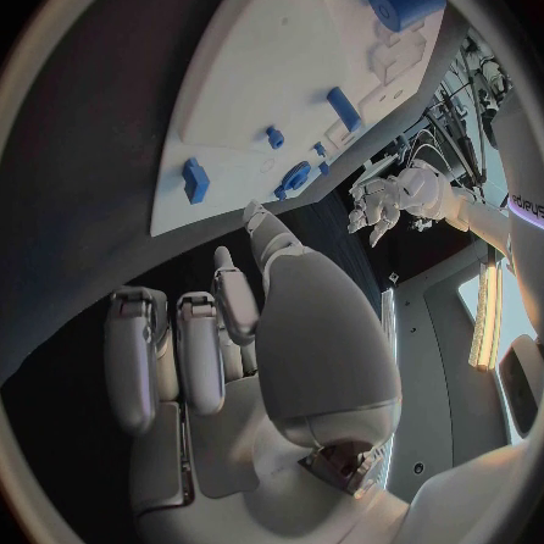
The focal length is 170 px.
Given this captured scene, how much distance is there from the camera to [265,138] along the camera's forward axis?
0.434 feet

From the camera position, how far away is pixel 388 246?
2.404 meters

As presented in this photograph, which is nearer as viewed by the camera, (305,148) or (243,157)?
(243,157)

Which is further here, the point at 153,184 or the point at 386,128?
the point at 386,128

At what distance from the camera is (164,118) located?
0.074m

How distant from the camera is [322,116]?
0.152 m

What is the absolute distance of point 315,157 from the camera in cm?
27.8

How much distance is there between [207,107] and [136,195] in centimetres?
8.5

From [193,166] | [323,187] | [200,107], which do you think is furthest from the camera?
[323,187]

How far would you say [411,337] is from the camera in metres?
1.580

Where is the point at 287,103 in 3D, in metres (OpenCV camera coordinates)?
(0.013, -0.108, 0.105)

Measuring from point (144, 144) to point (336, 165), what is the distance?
46.1 cm

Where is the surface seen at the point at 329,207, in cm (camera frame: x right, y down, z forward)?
(71.0, -63.1, 189.5)

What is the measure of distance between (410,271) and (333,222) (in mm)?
1895

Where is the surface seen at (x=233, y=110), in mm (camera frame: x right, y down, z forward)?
(-24, -84, 86)

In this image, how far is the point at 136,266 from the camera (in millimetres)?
181

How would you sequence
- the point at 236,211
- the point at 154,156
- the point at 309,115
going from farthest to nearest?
the point at 236,211 → the point at 309,115 → the point at 154,156

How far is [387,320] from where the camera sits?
84.01 inches

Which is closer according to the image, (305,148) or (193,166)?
(193,166)

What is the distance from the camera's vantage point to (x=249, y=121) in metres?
0.103

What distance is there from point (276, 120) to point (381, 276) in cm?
312.1

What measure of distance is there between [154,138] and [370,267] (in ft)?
9.929

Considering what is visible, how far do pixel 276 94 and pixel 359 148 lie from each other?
0.419 metres
